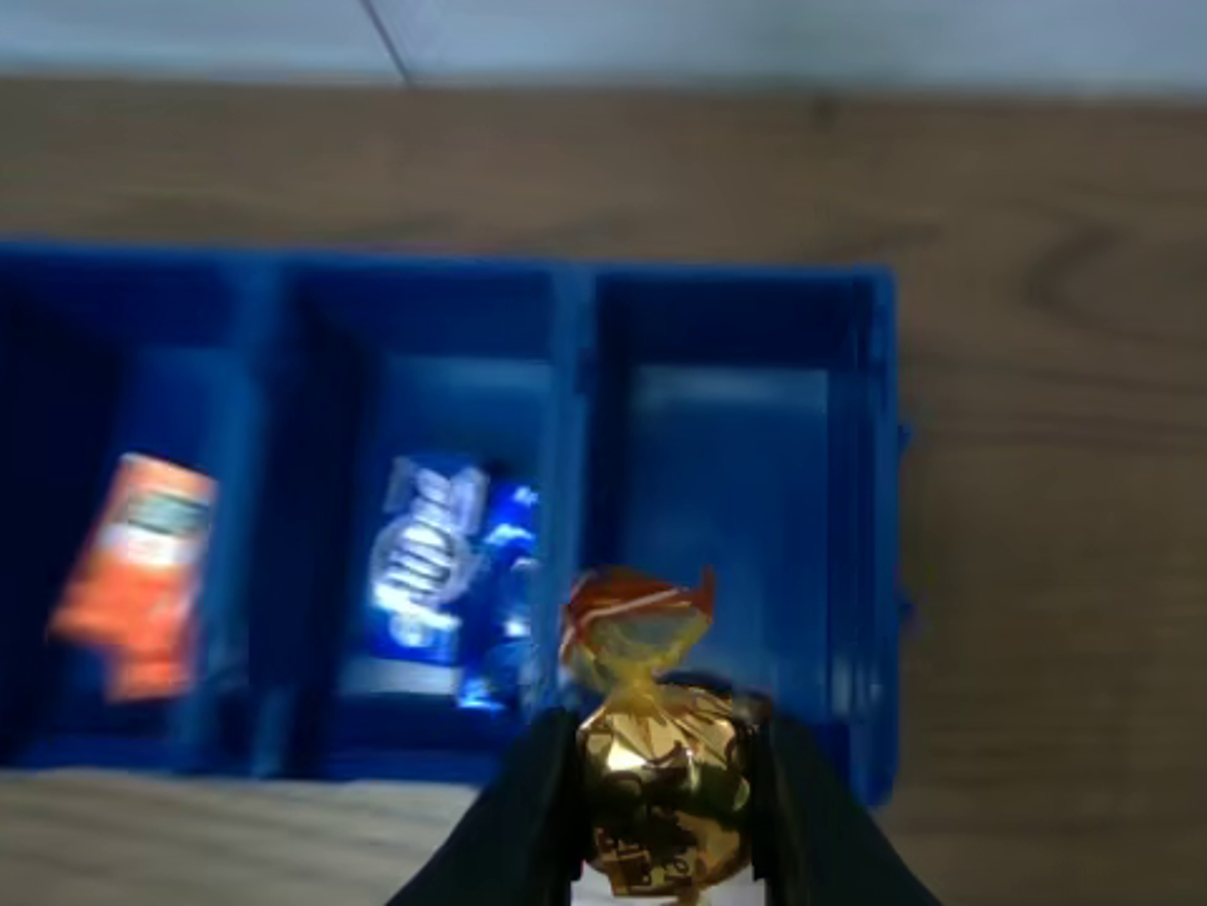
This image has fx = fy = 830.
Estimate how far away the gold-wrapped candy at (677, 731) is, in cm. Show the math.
Real span ≈ 1.8 cm
Endpoints: (580, 744), (749, 722)
Span in the image = √((749 − 580)² + (744 − 722)²) = 170 px
Distance from the camera = focal length × real span / span in the image = 830 × 1.8 / 170 = 8.8 cm
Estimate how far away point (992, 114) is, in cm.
34.9
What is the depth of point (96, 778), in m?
0.30
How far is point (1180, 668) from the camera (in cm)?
30.3
